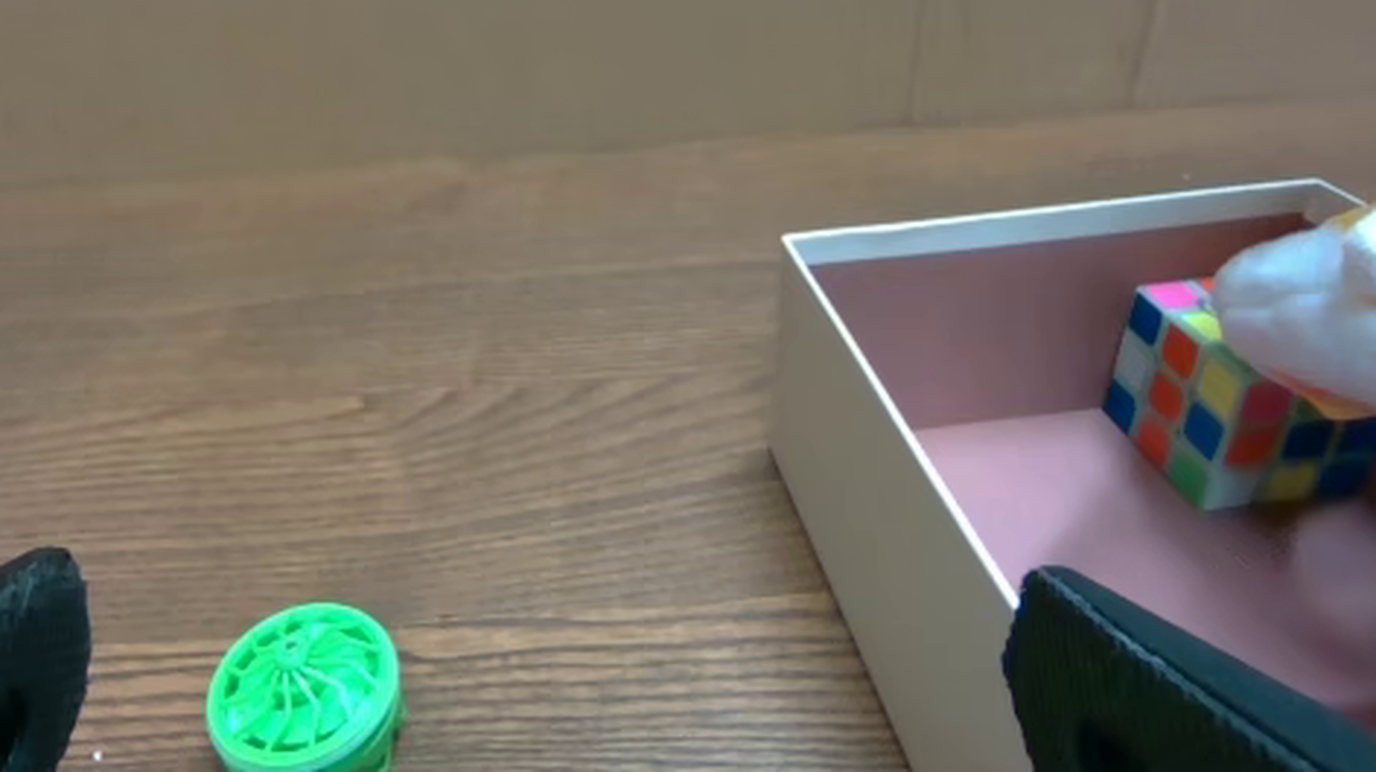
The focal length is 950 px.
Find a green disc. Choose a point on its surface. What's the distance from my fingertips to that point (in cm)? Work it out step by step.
Where the fingertips would meet: pixel (545, 597), depth ≈ 9.5 cm
Green disc: pixel (307, 680), depth ≈ 25.0 cm
Ahead = object depth - fingertip depth = 25.0 - 9.5 = 15.5 cm
Right of the fingertips ≈ -6.4 cm
Down from the fingertips ≈ 7.7 cm
Total distance = √(ahead² + right² + down²) = √(15.5² + (-6.4)² + 7.7²) = 18.5 cm
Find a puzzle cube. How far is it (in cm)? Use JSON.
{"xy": [1214, 420], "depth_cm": 29.9}
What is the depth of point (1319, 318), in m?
0.24
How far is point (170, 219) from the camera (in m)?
0.55
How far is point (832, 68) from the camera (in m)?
0.59
